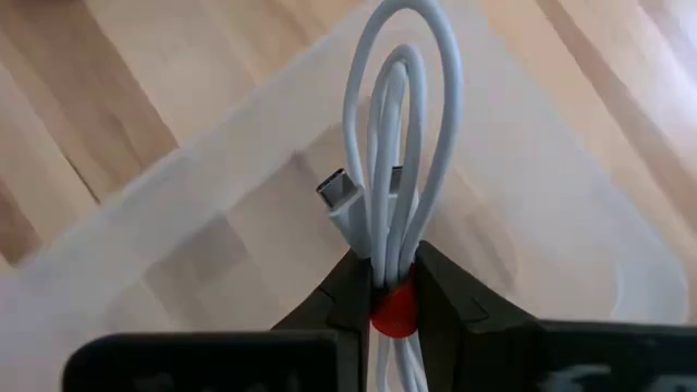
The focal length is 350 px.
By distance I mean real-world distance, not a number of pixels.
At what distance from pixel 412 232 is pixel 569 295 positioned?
10.5cm

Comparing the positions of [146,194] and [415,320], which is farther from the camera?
[146,194]

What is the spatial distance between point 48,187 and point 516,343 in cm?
17.4

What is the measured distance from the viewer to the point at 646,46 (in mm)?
157

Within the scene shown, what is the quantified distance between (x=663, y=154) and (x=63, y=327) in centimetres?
26.1

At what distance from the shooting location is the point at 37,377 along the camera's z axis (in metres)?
0.134

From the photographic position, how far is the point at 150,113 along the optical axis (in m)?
0.143

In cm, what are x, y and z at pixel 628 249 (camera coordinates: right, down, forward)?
(11.9, 2.3, 15.1)

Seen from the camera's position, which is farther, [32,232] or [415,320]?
[32,232]

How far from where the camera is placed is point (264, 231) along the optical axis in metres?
0.143

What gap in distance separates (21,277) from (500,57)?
215 mm

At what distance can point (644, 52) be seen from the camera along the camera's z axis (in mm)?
157

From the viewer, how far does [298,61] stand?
147 millimetres

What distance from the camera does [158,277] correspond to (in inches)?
5.47

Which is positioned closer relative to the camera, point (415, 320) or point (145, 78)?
point (415, 320)

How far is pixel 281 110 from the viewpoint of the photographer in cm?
14.6

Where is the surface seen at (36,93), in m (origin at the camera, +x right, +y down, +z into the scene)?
(-0.129, -0.042, 0.141)
